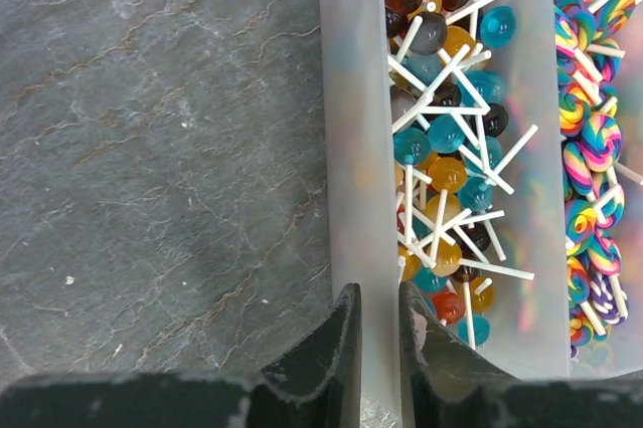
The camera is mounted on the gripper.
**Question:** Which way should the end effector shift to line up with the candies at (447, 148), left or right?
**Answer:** Right

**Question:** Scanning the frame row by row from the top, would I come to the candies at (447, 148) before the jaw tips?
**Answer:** Yep

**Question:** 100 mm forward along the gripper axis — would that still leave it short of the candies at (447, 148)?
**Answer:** Nope

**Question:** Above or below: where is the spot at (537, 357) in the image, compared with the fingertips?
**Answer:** Below

